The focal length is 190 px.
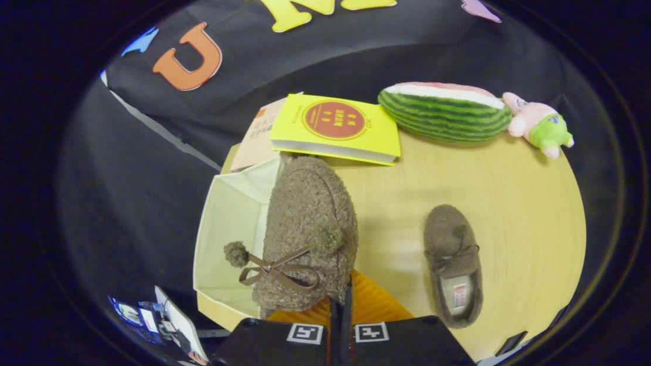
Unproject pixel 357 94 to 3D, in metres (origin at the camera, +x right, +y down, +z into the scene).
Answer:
(0.100, -0.342, 0.563)

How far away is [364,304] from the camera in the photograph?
8.6 centimetres

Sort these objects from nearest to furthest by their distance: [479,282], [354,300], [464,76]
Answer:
[354,300] < [479,282] < [464,76]

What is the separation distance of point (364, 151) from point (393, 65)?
1.243ft

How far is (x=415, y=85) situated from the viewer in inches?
11.82

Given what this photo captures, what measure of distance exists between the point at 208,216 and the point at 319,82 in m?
0.537

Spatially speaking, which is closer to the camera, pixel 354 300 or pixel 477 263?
pixel 354 300

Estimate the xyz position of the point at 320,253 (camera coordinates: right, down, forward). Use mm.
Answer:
(-4, 49, 108)

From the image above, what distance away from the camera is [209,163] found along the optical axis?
0.929m

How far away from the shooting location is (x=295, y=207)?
0.138m

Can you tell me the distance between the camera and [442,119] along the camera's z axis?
28.8cm

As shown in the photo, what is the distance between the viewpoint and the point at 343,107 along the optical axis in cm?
41.6

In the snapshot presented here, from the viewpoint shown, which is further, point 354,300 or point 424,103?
point 424,103

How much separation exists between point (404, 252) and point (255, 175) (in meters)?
0.308

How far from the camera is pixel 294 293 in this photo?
9.2cm

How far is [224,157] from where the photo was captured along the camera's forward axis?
0.928m

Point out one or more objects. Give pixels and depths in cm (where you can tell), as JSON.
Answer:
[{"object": "fuzzy brown shoe", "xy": [306, 229]}, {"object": "wooden table", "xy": [522, 216]}, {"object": "yellow book", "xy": [336, 128], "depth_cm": 37.3}, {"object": "open pale storage box", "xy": [230, 229], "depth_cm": 36.3}, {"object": "watermelon plush", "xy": [445, 112], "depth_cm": 27.4}]

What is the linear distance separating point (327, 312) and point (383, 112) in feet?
1.541
